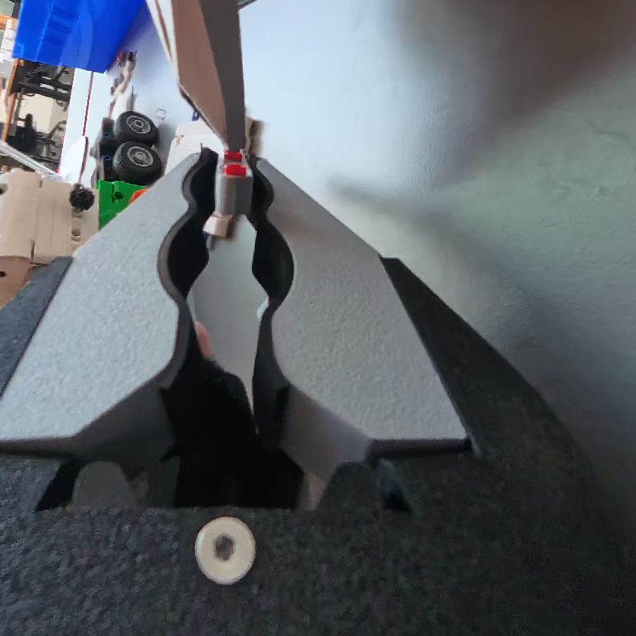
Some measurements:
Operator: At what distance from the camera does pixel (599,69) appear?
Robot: roughly 10 centimeters
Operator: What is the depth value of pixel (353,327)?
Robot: roughly 9 centimeters
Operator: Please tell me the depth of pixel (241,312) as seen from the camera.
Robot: roughly 20 centimeters
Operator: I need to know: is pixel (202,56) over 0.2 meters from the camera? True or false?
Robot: false
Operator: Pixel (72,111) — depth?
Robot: roughly 67 centimeters
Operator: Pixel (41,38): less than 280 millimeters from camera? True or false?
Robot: false
